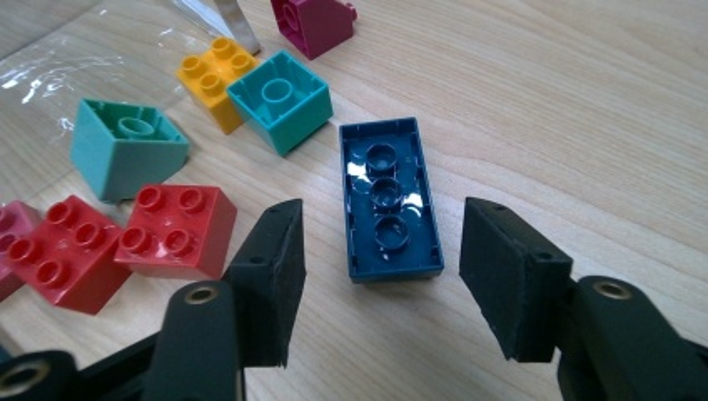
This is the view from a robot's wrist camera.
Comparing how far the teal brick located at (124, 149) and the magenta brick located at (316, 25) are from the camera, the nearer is the teal brick.
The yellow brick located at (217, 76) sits 15.5 cm from the camera.
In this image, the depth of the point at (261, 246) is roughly 7.4 cm.
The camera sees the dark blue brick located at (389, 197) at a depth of 13.7 cm.
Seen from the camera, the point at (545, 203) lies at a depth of 14.2 cm.
